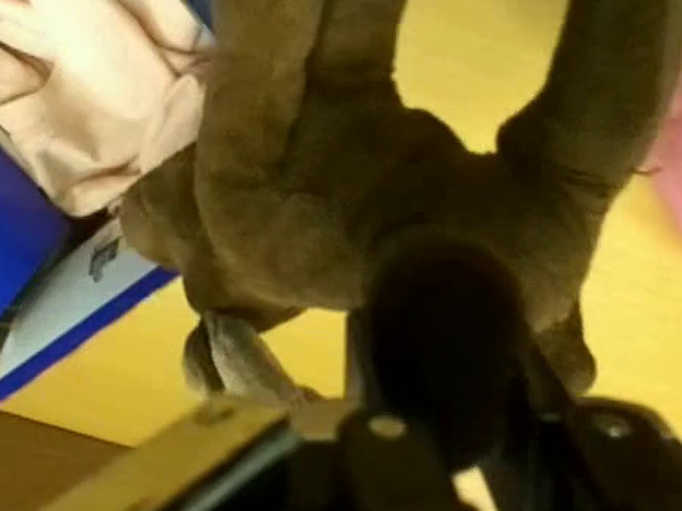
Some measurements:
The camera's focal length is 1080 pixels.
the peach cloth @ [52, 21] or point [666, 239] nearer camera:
peach cloth @ [52, 21]
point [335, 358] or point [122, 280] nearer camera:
point [122, 280]
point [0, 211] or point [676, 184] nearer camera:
point [0, 211]
